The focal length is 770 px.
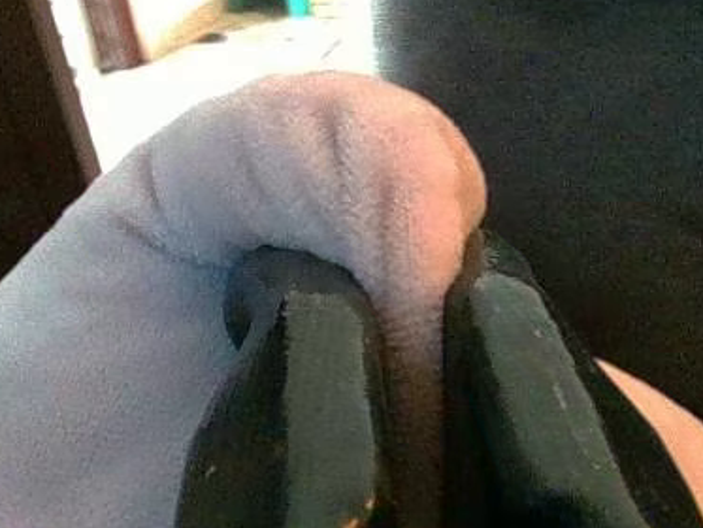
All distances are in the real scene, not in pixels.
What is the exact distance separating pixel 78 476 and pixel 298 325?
52 mm

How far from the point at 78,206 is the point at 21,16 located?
95.0 cm

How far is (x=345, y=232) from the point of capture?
0.082 metres

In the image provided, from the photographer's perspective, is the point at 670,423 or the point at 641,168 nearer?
the point at 670,423

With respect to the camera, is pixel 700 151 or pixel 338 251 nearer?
pixel 338 251

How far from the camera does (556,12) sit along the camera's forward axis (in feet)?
1.706

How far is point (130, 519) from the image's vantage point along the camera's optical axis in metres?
0.098

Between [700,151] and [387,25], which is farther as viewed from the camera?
[387,25]

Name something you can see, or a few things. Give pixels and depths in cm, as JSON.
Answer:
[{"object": "pillow", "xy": [345, 183], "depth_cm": 8.3}]

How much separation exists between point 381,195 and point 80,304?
0.168 ft

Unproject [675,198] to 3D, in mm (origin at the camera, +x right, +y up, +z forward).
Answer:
(209, 43, 510)

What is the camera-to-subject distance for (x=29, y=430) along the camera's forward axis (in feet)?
0.346

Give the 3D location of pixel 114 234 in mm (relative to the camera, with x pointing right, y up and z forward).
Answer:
(-34, 4, 107)

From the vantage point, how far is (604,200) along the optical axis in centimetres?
52.6

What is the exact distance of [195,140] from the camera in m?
0.097

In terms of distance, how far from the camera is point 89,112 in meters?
1.028

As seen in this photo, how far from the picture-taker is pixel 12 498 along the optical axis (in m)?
0.103
